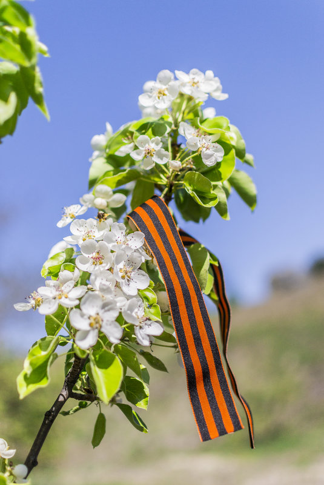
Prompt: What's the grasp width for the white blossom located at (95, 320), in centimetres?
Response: Roughly 3.0 cm

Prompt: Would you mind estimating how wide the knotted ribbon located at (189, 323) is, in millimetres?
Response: Roughly 22 mm

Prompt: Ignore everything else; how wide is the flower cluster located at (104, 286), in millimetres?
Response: Roughly 77 mm

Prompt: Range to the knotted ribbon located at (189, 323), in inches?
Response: Roughly 16.3 in

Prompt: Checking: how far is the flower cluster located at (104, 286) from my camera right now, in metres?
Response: Roughly 0.367 m

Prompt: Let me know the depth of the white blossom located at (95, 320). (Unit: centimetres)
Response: Roughly 35.4 cm

